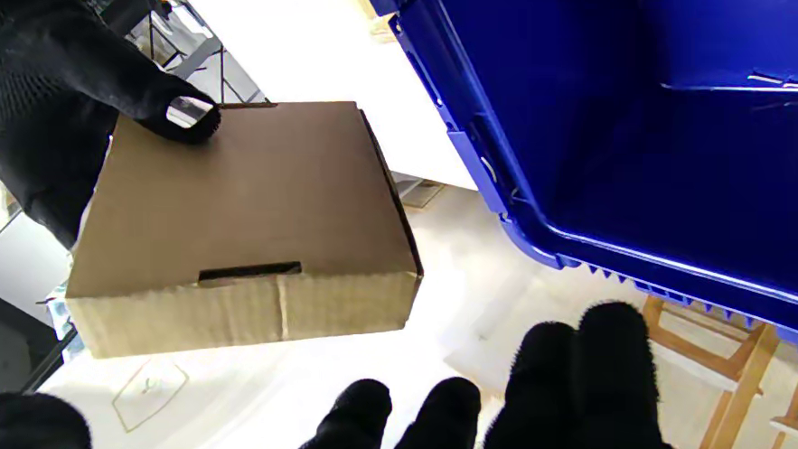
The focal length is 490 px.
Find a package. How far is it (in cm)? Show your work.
Position in the image: (247, 219)
Edge pixels: (76, 242), (403, 209)
Span in the image = √((403 − 76)² + (242 − 209)²) = 329 px
Real span ≈ 10.4 cm
Distance from the camera = focal length × real span ÷ span in the image = 490 × 10.4 ÷ 329 = 15.5 cm
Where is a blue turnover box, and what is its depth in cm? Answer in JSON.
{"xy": [708, 103], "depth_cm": 30.8}
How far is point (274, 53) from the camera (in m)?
0.76
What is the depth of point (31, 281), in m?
4.14
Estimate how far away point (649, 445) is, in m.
0.10
